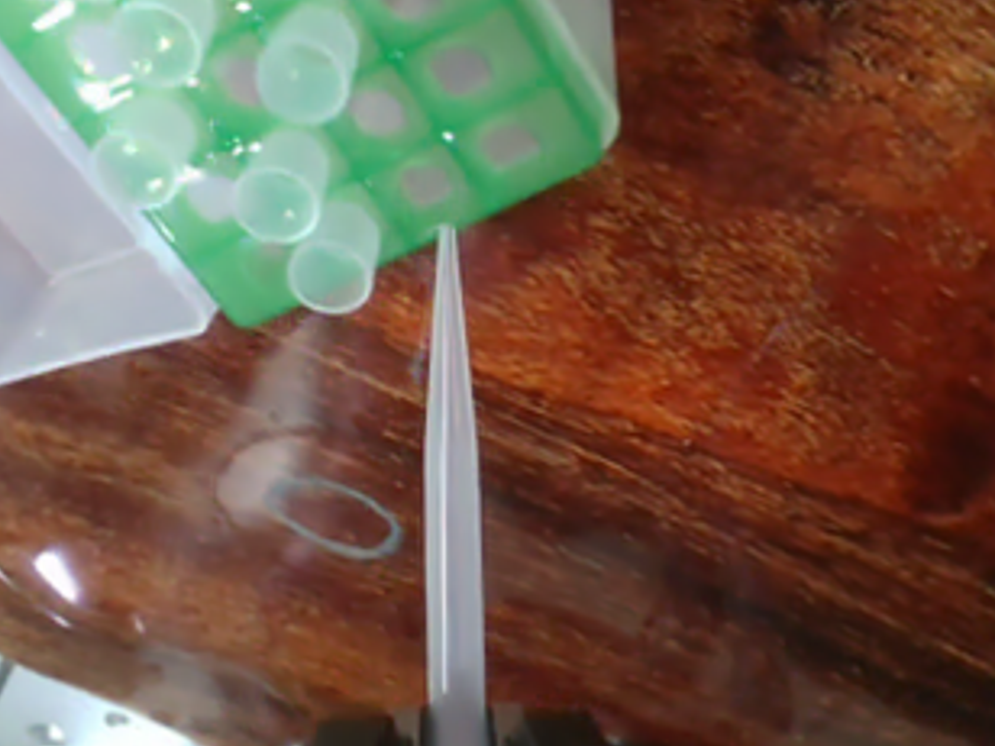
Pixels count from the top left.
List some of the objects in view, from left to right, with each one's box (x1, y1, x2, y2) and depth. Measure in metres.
translucent plastic tube: [94, 94, 200, 210], 0.249 m
translucent plastic tube: [236, 129, 333, 245], 0.252 m
translucent plastic tube: [258, 3, 362, 126], 0.238 m
translucent plastic tube: [288, 200, 381, 316], 0.258 m

